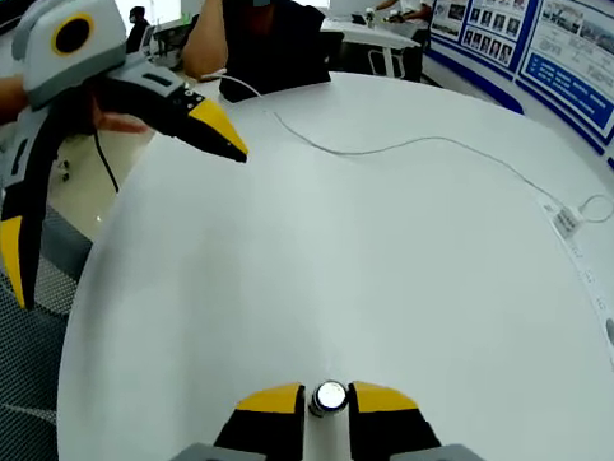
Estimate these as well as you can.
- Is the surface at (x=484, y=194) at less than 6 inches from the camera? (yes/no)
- no
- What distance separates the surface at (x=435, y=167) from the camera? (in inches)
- 12.3 inches
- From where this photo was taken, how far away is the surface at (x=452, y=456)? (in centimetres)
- 4.0 centimetres
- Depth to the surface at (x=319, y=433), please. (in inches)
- 4.9 inches
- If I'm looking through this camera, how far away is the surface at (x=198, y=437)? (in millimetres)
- 119 millimetres
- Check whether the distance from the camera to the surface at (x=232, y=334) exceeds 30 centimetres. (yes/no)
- no
